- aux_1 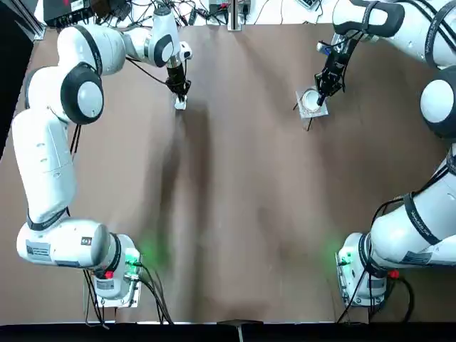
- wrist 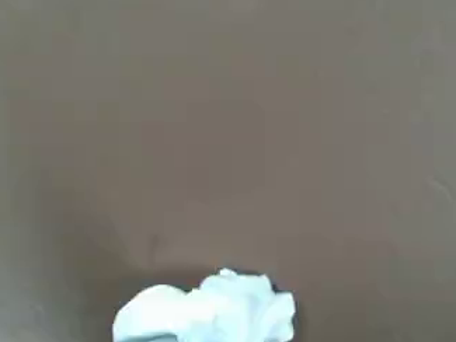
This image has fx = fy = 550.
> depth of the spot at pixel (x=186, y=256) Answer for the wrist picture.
157mm
